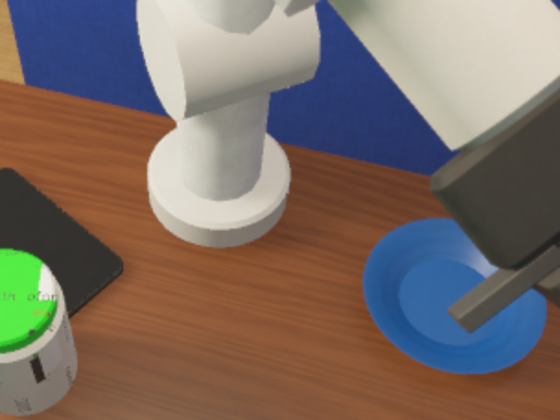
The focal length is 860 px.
Measured from the camera, the closer of the spot at pixel column 336, row 0 and the plate @ column 433, row 280 is the spot at pixel column 336, row 0.
In camera coordinates, the spot at pixel column 505, row 87 has a depth of 23.7 cm.
The range from the camera to the spot at pixel column 472, row 275 is 73.1 cm.
The camera is separated from the spot at pixel column 238, row 120 by 63.7 cm.
Judging by eye, the spot at pixel column 321, row 260 is 73.0 cm from the camera.
The depth at the spot at pixel column 133, row 384 is 64.7 cm.
In camera coordinates, the spot at pixel column 17, row 409 has a depth of 60.7 cm.
